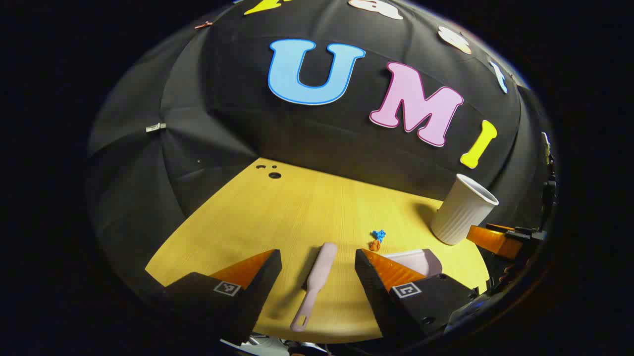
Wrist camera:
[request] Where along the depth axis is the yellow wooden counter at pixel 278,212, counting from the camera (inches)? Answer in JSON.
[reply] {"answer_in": 16.9}
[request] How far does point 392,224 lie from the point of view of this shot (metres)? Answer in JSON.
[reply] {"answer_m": 0.473}
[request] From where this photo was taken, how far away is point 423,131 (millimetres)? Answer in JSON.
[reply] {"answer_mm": 490}
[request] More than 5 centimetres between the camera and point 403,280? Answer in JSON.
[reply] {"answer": true}
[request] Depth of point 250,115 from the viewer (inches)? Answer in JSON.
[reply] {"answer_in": 22.6}
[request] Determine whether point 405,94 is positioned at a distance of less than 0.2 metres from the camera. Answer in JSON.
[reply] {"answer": false}
